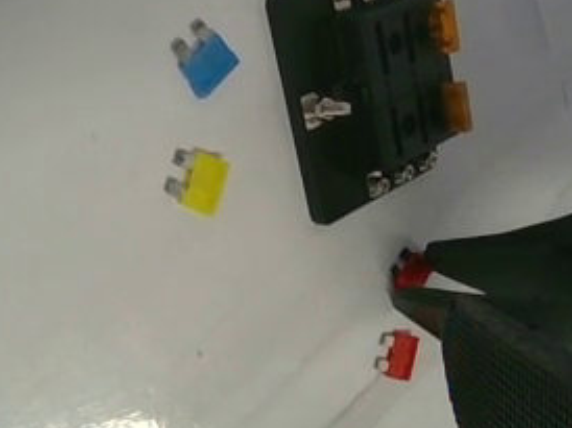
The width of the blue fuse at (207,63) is 1.9 centimetres.
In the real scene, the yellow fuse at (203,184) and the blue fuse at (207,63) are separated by 3.9 centimetres, point to point.
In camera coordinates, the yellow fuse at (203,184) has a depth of 26.3 centimetres.
